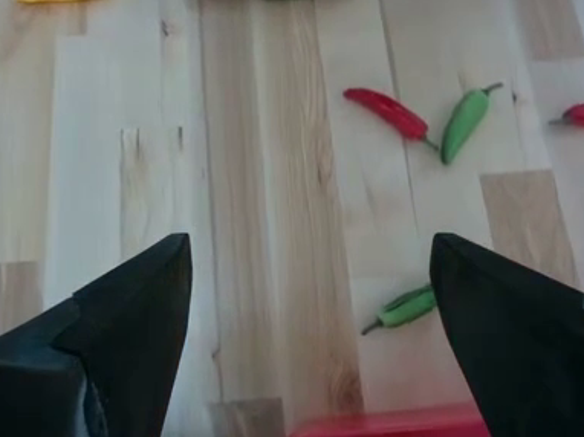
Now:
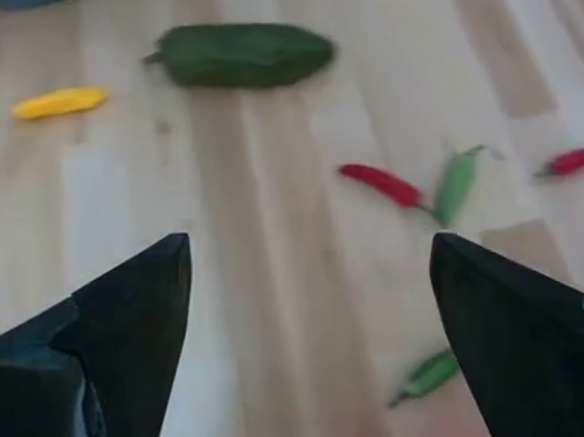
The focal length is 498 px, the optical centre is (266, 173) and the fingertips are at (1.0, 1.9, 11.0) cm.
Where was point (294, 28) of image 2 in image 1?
out of view
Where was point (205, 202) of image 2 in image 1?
[202, 112]
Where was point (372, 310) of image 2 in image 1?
[358, 238]
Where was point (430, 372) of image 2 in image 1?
[407, 304]
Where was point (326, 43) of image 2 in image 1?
out of view
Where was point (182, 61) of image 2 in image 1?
out of view
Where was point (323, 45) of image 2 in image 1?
out of view
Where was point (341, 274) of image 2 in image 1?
[334, 199]
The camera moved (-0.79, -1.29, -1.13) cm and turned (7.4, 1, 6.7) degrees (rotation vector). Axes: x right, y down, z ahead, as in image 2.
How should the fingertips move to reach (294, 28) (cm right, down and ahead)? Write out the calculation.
Match in image 1: out of view, so can't triangulate
Estimated depth ≈ 35.0 cm
Right of the camera = (x - centre x) * depth / focal length = (294 - 266) * 35.0 / 498 = 2.0 cm
Down from the camera = (y - centre y) * depth / focal length = (28 - 173) * 35.0 / 498 = -10.2 cm
From the fingertips = (right, down, depth) - fingertips = (2.0, -10.2, 35.0) - (1.0, 1.9, 11.0) = (1.0, -12.1, 24.0) cm
Between the fingers? no
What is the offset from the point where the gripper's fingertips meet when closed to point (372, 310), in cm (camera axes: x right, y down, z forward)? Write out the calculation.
Match in image 1: (358, 238)
Lens distortion: small
With the camera's turn undone = (358, 238) rotated by (-7.4, -1, -6.7) degrees = (362, 293)
Parallax in y = 293 - 310 = -17 px
Pixels from centre = 293 - 173 = 120 px
Depth = (focal length * move down - pixels from centre * move ahead) / parallax = (498 * (-1.29) - 120 * (-1.13)) / (-17) = (-642.42 - (-135.6)) / (-17) = -506.82 / (-17) = 29.8 cm
Right of the camera = (x - centre x) * depth / focal length = (372 - 266) * 29.8 / 498 = 6.3 cm
Down from the camera = (y - centre y) * depth / focal length = (310 - 173) * 29.8 / 498 = 8.2 cm
From the fingertips = (right, down, depth) - fingertips = (6.3, 8.2, 29.8) - (1.0, 1.9, 11.0) = (5.3, 6.3, 18.8) cm
Between the fingers? no
